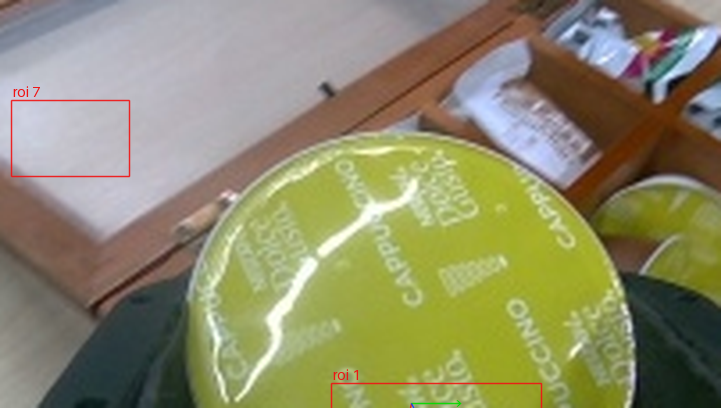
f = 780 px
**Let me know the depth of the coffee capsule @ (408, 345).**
8.8 centimetres

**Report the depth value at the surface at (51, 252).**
21.5 centimetres

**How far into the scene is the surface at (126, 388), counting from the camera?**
7.2 centimetres

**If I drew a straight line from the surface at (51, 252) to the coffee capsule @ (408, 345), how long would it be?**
15.7 centimetres

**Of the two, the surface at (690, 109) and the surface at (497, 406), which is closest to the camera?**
the surface at (497, 406)

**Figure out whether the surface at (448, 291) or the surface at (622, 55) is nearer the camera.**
the surface at (448, 291)

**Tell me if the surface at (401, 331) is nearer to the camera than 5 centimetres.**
no

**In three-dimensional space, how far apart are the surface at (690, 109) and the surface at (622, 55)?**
3.7 centimetres

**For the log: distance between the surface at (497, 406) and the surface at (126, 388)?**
4.0 centimetres

